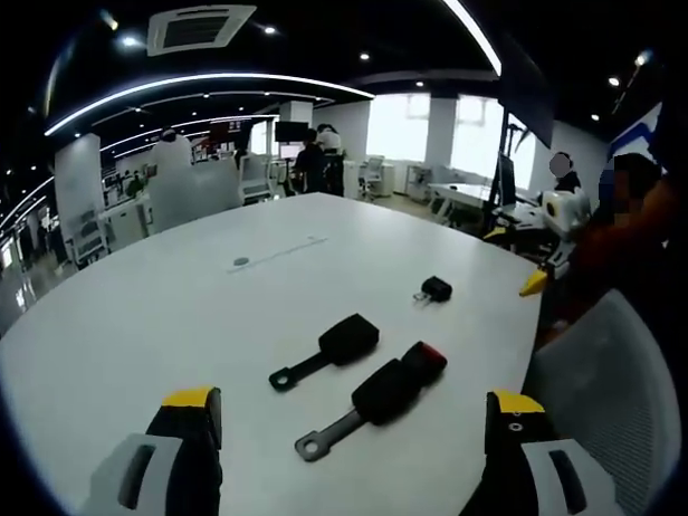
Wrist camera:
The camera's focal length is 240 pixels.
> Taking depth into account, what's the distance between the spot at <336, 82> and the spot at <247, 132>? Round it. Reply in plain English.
approx 3.0m
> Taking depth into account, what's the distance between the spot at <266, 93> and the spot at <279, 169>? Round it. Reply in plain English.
approx 2.6m
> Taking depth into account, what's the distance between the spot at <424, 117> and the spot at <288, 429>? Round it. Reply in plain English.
approx 5.1m
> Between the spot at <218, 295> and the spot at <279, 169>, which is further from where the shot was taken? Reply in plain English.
The spot at <279, 169> lies farther out.
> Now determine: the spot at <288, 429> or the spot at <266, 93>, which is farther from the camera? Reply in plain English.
The spot at <266, 93> is the farther one.
